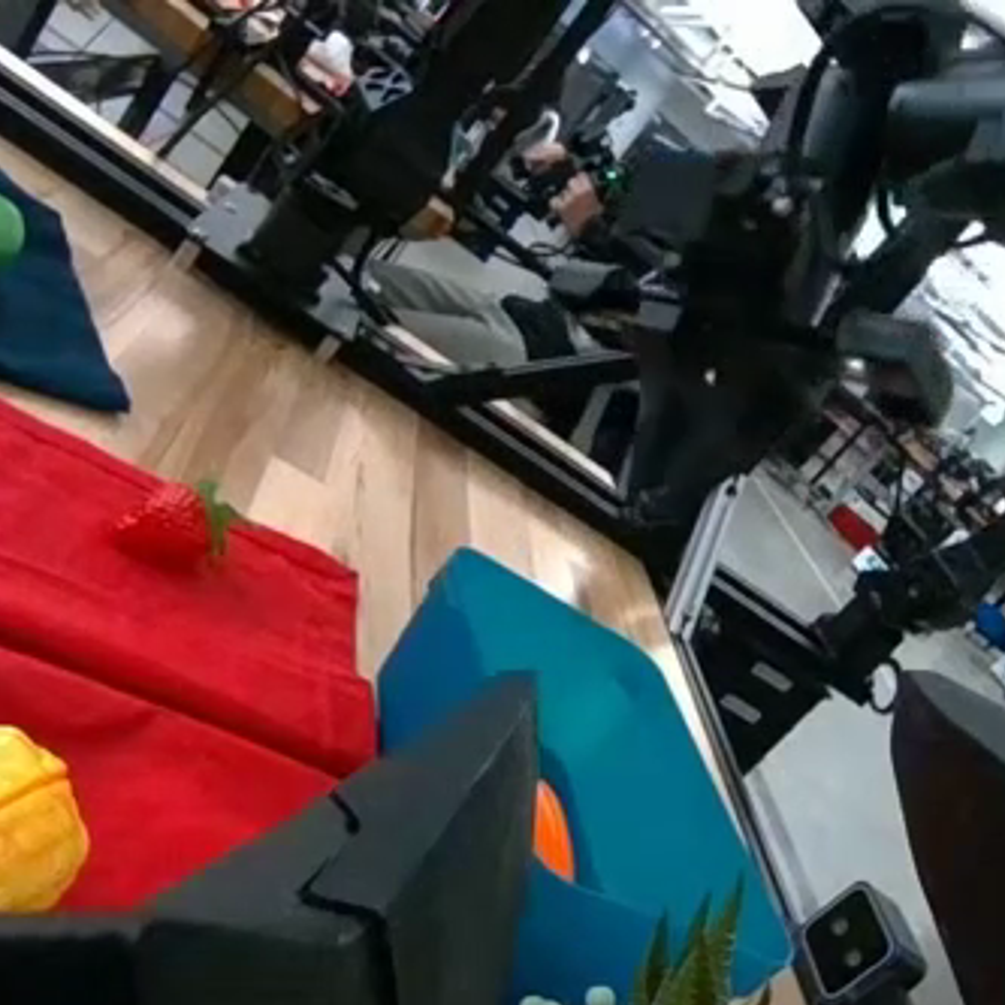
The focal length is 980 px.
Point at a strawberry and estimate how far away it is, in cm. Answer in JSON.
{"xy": [173, 529], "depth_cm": 38.5}
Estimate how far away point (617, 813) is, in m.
0.45
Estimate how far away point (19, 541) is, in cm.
34.2
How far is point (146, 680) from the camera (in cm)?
32.5
